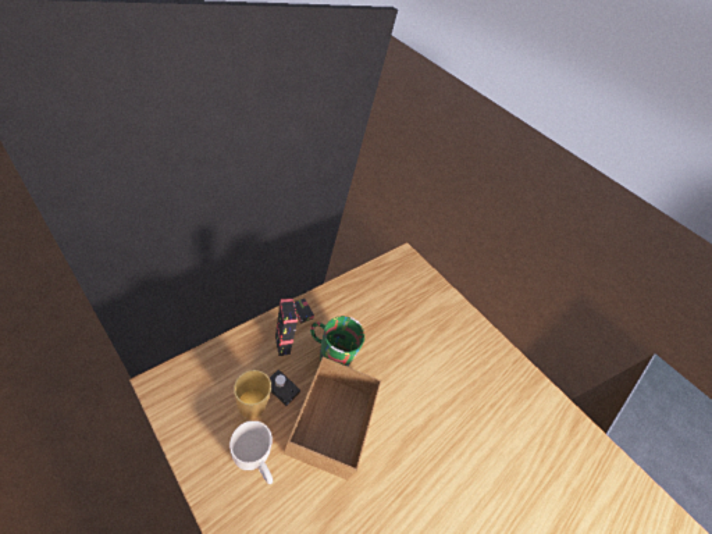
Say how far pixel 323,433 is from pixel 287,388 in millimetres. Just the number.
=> 120
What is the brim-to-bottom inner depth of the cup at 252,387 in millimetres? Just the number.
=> 85
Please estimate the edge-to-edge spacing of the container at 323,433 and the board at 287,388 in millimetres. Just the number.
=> 19
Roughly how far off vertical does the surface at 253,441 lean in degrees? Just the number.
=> 90
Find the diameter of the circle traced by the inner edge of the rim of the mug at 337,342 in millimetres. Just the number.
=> 87
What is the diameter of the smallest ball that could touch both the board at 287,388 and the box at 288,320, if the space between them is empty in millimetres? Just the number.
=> 39
